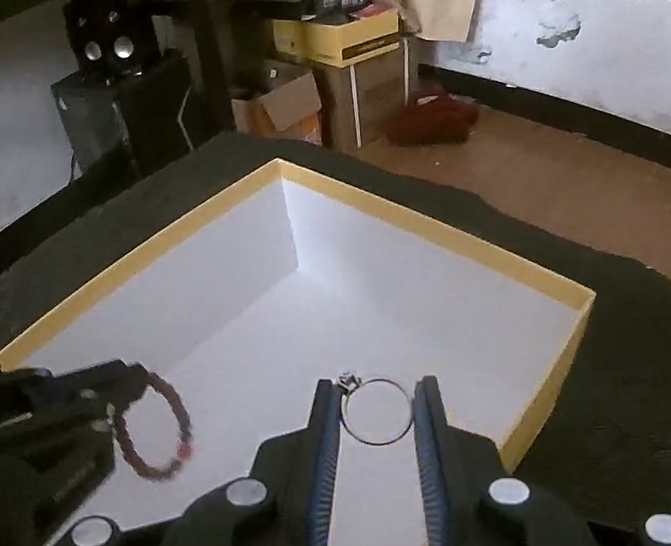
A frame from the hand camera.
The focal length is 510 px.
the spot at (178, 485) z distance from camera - 293 mm
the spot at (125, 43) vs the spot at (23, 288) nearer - the spot at (23, 288)
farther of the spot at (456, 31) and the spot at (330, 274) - the spot at (456, 31)
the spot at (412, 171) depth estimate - 1356 mm
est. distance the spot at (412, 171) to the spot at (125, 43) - 811 mm
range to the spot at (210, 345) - 376 mm
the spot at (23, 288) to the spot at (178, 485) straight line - 305 mm
